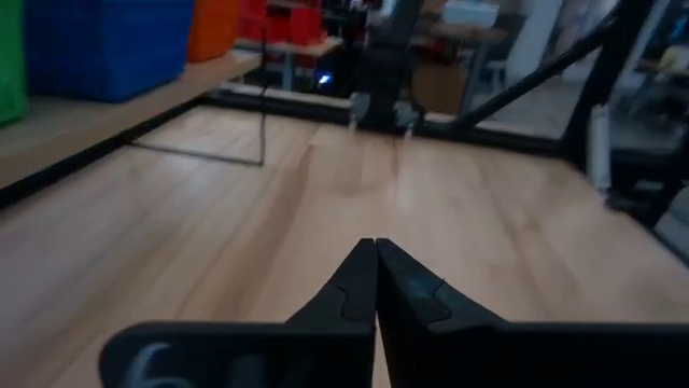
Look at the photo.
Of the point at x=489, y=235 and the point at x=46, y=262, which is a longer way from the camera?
The point at x=489, y=235
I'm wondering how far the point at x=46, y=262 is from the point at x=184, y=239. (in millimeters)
100 mm
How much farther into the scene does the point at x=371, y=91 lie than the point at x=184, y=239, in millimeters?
328 mm
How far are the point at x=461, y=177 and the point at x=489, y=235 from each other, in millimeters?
153 mm
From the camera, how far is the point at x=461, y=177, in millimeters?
528 mm
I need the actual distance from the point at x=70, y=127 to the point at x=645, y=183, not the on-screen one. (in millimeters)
839 mm
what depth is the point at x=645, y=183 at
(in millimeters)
643 mm
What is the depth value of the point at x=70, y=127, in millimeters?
172 mm
